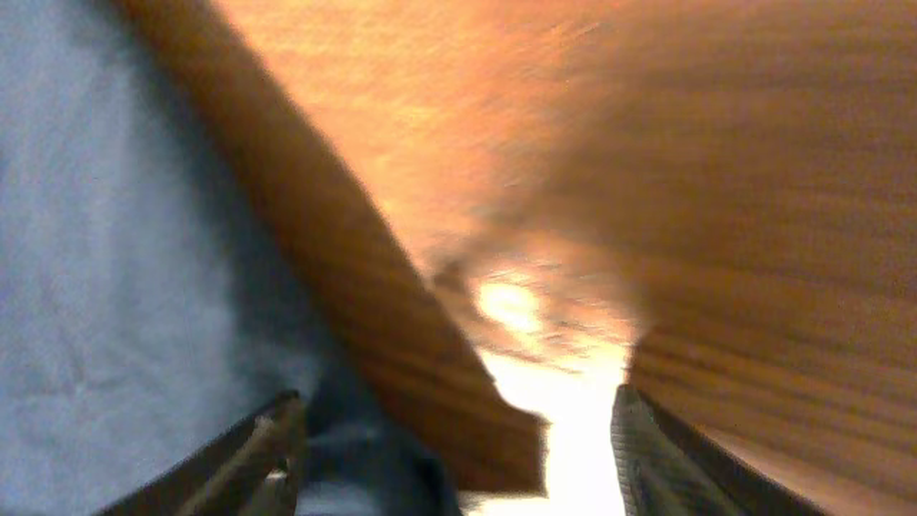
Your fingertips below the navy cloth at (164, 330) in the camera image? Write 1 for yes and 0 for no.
1
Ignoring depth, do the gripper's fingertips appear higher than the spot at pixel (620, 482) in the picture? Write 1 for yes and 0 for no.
1
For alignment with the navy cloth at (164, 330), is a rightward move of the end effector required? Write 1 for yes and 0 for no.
0
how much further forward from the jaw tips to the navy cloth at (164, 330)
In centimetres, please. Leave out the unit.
5.4
